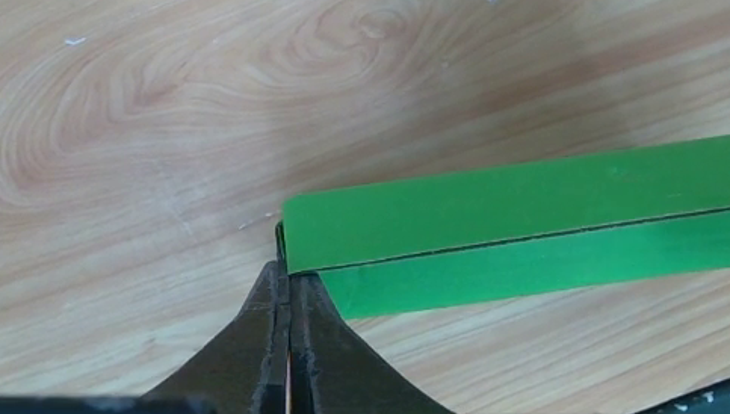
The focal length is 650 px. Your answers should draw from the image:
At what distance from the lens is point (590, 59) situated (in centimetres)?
23.5

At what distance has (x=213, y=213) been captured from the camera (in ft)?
0.744

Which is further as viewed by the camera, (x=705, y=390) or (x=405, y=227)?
(x=705, y=390)

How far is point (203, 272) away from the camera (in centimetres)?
22.9

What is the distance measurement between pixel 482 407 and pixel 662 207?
0.130m

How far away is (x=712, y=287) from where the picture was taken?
250 millimetres

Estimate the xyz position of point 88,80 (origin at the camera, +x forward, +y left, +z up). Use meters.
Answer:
(0.216, 0.096, 0.044)

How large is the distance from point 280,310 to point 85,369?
0.493 ft

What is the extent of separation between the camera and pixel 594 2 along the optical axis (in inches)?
9.15

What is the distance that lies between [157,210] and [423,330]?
0.104m

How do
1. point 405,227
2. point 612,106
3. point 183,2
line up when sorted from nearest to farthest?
point 405,227
point 183,2
point 612,106

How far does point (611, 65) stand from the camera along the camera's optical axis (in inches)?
9.28

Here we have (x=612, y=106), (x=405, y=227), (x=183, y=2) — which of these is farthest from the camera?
(x=612, y=106)

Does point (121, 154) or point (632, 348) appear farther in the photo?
point (632, 348)

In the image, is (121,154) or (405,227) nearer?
(405,227)

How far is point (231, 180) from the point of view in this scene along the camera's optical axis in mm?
226

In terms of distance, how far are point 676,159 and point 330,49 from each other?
0.118 meters

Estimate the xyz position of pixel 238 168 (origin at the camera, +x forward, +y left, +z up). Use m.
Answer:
(0.226, 0.045, 0.014)

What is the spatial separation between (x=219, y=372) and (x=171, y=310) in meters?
0.154

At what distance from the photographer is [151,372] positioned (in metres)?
0.231

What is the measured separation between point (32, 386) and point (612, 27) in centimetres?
24.2

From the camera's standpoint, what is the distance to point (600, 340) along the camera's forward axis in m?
0.248

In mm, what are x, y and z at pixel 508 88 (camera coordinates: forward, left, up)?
(233, -49, 41)
